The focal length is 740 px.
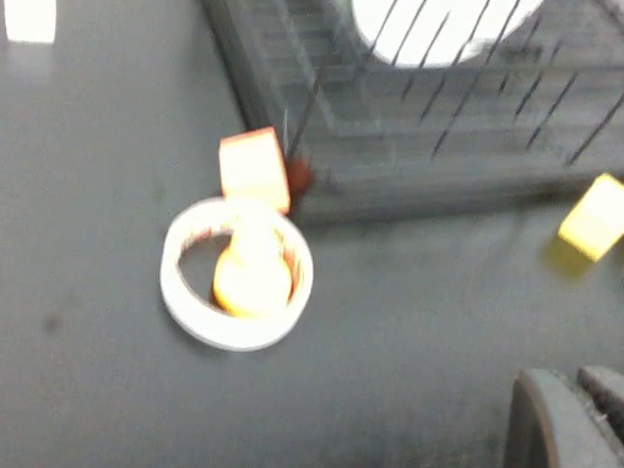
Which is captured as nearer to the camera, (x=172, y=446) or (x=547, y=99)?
(x=172, y=446)

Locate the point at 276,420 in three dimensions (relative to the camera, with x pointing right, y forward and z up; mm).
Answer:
(-20, 416, -105)

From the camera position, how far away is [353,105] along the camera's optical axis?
0.583 m

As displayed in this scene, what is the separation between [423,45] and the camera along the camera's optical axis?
0.653 m

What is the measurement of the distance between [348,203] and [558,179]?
7.16 inches

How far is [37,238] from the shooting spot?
17.67 inches

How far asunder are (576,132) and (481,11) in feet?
0.435

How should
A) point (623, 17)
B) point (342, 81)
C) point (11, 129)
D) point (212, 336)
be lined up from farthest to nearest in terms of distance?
point (623, 17) → point (342, 81) → point (11, 129) → point (212, 336)

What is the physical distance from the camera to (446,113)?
1.990 ft

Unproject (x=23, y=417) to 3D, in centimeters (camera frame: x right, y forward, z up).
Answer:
(-14.8, 37.8, -9.5)

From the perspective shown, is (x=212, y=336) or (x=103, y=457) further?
(x=212, y=336)

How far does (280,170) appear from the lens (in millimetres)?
493

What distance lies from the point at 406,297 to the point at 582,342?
0.414 ft

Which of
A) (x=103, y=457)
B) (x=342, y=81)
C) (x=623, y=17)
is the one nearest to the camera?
(x=103, y=457)

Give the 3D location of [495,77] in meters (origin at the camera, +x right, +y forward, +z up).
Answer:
(0.159, 0.653, 0.136)

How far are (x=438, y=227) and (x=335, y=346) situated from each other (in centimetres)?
14.3

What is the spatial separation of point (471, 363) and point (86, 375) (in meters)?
0.238

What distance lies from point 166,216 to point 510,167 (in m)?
0.268

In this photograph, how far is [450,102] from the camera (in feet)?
2.023

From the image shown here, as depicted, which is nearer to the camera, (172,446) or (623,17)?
(172,446)

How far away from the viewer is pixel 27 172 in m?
0.479

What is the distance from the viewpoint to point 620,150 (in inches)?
24.81

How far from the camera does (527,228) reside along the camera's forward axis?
22.73 inches
